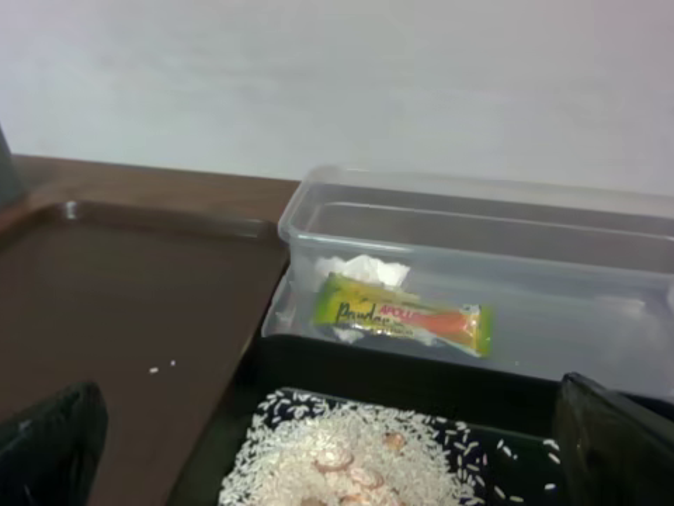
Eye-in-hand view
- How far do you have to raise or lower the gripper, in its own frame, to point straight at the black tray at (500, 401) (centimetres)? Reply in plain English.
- The up/down offset of the black tray at (500, 401) from the tool axis, in the end effector's frame, is 12.7 centimeters down.
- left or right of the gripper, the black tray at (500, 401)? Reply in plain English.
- Relative to the end effector, the black tray at (500, 401) falls on the right.
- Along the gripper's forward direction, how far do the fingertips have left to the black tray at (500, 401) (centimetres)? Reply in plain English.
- The approach depth from the fingertips to the black tray at (500, 401) is about 14.2 centimeters.
